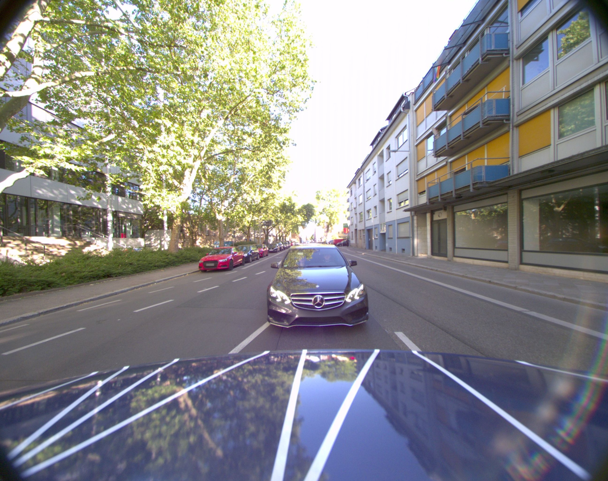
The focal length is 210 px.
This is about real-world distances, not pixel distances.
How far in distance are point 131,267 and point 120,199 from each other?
19523 millimetres

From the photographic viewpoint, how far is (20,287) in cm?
650

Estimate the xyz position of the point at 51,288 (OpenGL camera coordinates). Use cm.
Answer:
(-866, -155, -727)

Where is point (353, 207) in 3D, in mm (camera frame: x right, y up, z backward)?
(9254, 6681, -40845)

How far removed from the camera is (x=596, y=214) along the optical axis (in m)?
12.7

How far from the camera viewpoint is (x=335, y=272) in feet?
18.4

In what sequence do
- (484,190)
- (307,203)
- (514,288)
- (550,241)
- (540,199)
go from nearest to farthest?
1. (514,288)
2. (540,199)
3. (484,190)
4. (550,241)
5. (307,203)

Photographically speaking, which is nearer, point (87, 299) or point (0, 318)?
point (0, 318)

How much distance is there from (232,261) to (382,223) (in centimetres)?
1842

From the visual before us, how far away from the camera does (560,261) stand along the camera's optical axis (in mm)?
7479

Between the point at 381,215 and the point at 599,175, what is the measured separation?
62.6 feet

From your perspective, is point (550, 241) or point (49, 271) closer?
point (49, 271)

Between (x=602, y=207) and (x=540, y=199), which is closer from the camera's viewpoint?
(x=540, y=199)

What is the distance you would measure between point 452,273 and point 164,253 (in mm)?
16754

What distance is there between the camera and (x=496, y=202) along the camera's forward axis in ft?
32.5

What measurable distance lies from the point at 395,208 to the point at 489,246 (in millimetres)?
9318

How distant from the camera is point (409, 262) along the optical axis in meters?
14.7

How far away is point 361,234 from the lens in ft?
117

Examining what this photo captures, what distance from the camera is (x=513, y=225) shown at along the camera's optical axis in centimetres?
902

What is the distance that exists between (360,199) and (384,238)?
1162 cm

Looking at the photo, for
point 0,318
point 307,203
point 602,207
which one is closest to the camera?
point 0,318

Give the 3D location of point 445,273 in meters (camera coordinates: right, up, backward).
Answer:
(6.56, -1.44, -10.00)

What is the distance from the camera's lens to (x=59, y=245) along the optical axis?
1416cm
